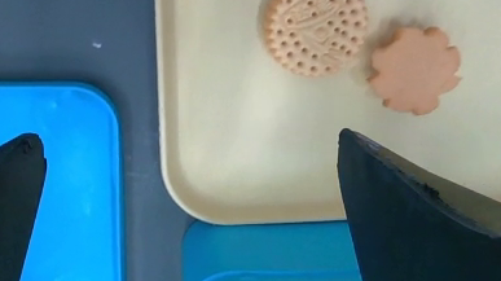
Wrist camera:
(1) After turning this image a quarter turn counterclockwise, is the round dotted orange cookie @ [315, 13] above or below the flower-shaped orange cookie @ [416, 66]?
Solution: below
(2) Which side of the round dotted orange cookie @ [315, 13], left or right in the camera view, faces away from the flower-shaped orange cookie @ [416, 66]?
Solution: left
